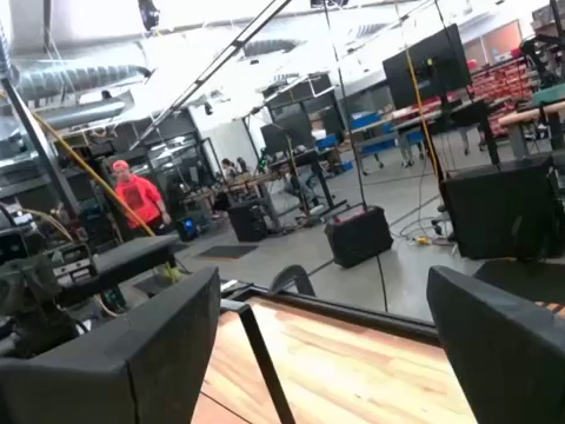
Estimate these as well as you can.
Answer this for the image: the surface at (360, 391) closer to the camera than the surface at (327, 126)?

yes

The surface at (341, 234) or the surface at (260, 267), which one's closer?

Weighing the surface at (260, 267) against the surface at (341, 234) for camera distance, the nearer is the surface at (341, 234).

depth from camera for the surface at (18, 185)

The camera's distance to the surface at (18, 185) comes out to 4.36m.

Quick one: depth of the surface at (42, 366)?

Relative to the camera, the surface at (42, 366) sits at a depth of 0.04m.

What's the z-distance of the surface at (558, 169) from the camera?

The image puts the surface at (558, 169) at a depth of 2.15m.

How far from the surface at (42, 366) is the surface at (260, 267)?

Going straight from the surface at (260, 267) to the surface at (42, 366) covers 3.65m.

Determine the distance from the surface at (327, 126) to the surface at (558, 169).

The estimated distance from the surface at (558, 169) to the surface at (327, 126) is 2.74m.

